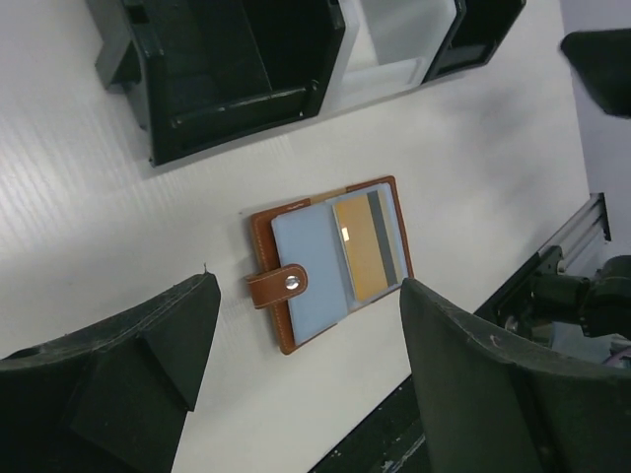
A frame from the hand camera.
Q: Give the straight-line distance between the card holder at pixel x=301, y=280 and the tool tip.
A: 0.109 m.
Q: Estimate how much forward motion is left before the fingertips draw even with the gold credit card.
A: 0.138 m.
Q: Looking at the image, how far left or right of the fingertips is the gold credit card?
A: Right: 0.041 m.
